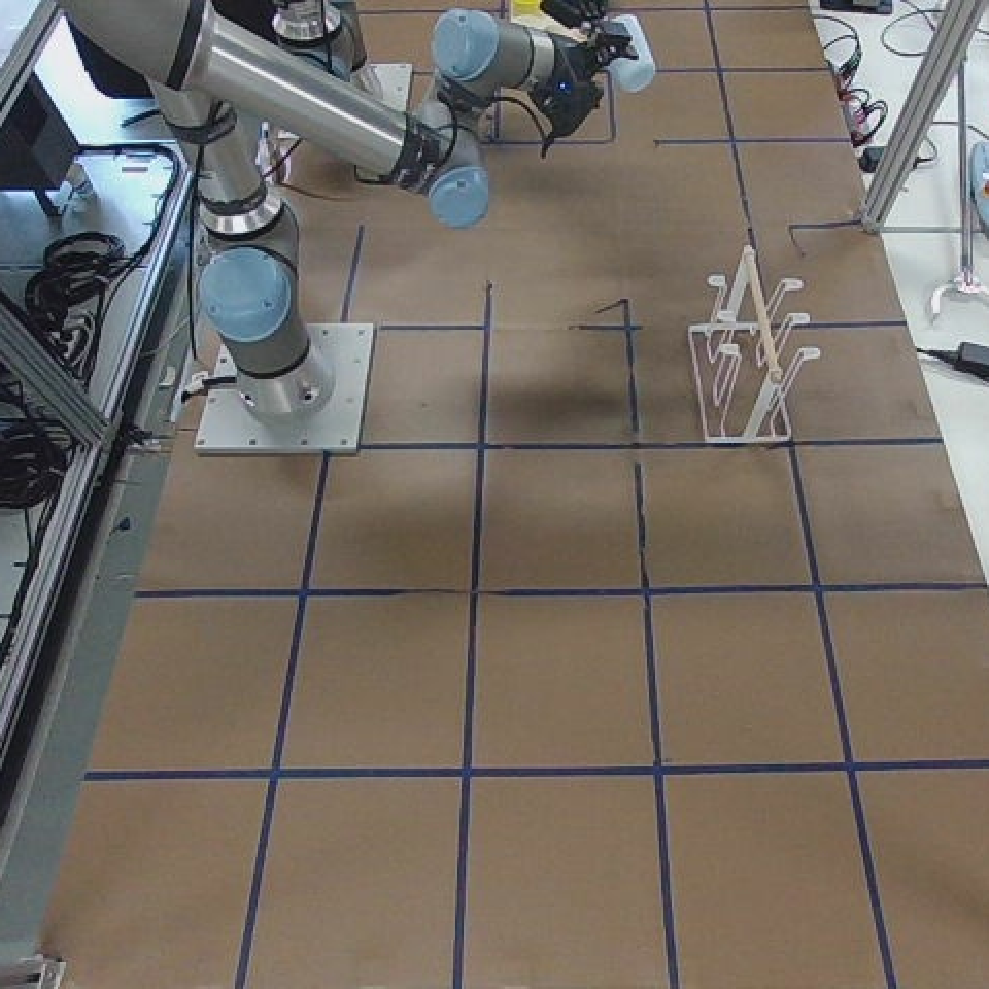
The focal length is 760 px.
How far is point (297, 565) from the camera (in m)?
1.085
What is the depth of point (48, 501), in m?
1.873
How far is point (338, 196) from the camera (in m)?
1.459
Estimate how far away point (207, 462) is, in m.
1.166
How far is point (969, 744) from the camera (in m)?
0.953
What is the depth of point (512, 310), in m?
1.316
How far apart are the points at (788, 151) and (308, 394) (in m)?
1.052
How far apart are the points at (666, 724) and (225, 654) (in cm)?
59.2
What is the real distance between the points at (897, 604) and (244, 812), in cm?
88.7
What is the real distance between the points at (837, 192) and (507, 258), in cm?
64.5
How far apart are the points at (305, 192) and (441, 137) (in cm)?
66.3
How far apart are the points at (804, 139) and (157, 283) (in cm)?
182.8
